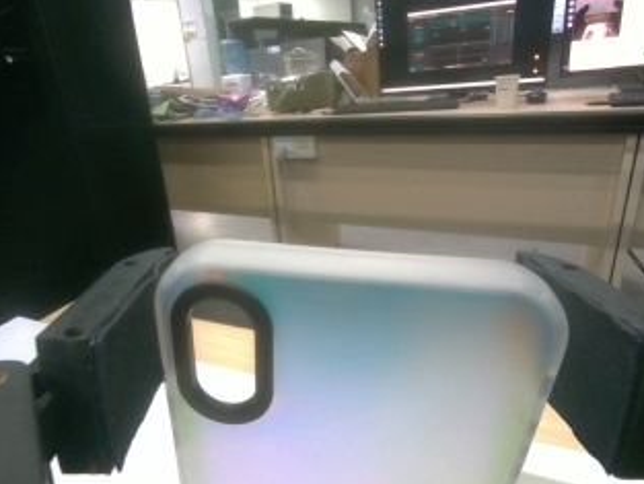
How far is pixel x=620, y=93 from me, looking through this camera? 1.398 meters
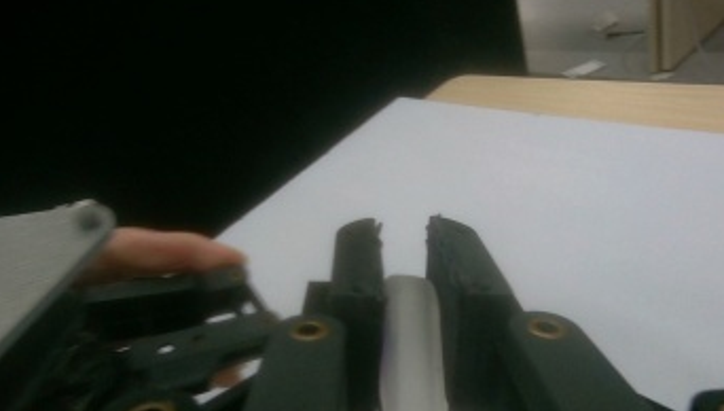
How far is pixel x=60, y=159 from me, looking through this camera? 0.698 meters
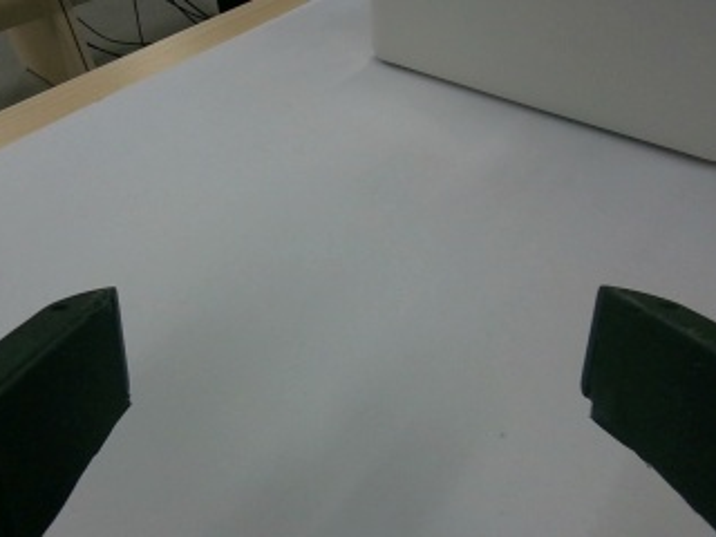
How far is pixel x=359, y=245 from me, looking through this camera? 0.262 meters
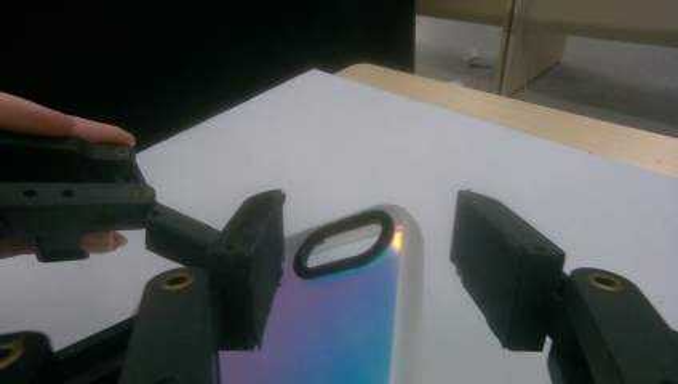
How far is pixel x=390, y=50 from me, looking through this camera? 1.473 meters
